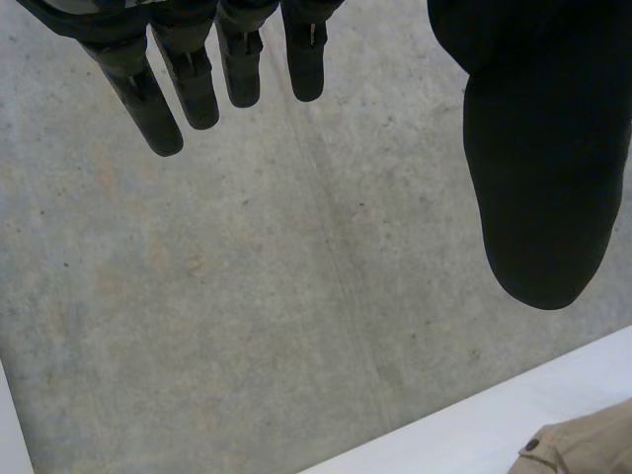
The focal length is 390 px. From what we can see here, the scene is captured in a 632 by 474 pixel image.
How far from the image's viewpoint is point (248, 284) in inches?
27.29

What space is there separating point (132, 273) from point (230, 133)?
11.71 inches

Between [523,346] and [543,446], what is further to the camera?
[523,346]

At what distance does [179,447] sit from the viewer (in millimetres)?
650

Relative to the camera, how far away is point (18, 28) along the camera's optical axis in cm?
63.7

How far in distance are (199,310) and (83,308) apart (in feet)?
0.610

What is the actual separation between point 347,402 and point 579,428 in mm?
373

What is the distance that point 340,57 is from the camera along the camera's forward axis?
75.6 cm

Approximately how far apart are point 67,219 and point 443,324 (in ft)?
2.319

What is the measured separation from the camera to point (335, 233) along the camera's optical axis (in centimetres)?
73.3

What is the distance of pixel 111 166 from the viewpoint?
65.7 centimetres

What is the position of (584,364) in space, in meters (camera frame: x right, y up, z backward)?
(0.534, -0.249, -0.767)

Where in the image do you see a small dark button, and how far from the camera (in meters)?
(533, 446), 0.471 meters

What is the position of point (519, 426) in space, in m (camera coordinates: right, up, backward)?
(0.344, -0.315, -0.651)

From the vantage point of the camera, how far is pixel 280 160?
72.0cm

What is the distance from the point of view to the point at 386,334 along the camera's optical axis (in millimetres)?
742
